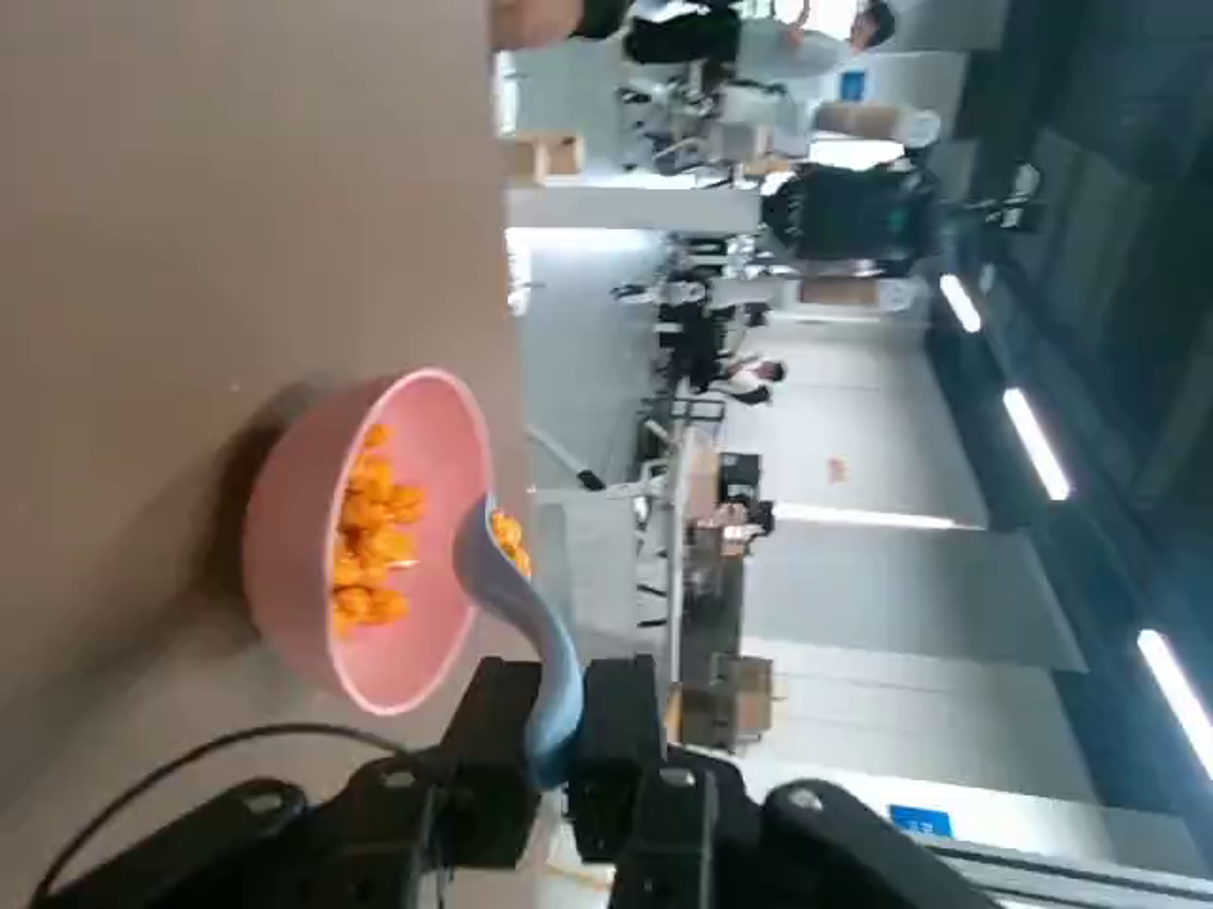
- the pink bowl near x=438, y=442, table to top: 57 millimetres.
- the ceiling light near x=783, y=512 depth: 7045 millimetres.
